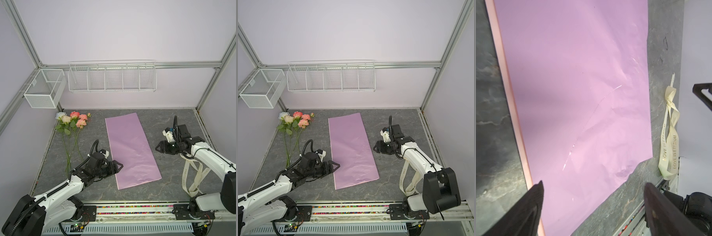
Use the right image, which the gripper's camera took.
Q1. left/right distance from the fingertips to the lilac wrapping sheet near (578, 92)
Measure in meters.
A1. 0.012 m to the left or so.

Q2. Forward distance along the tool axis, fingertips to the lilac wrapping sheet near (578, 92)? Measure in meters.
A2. Roughly 0.097 m.

